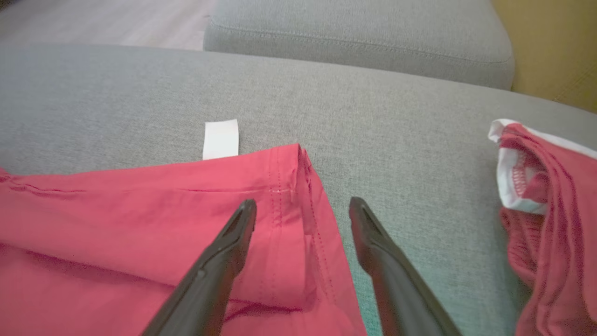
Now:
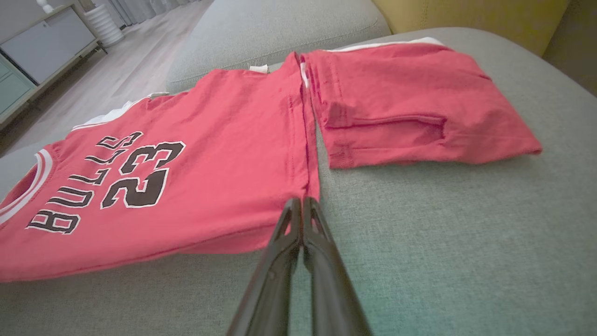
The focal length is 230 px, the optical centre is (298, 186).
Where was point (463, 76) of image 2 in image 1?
out of view
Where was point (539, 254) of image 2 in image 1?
out of view
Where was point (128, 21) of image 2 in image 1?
out of view
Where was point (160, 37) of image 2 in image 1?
out of view
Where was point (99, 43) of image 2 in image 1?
out of view
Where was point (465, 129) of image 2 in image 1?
out of view
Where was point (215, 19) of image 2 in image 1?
out of view
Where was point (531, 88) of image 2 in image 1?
out of view
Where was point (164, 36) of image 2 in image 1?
out of view
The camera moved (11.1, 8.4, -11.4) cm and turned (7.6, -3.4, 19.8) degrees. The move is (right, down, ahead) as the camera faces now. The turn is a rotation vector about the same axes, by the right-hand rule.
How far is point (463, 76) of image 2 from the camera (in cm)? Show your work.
Match in image 1: out of view, so can't triangulate
Depth ≈ 18.7 cm
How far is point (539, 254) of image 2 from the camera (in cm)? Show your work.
Match in image 1: out of view, so can't triangulate
Depth ≈ 13.4 cm
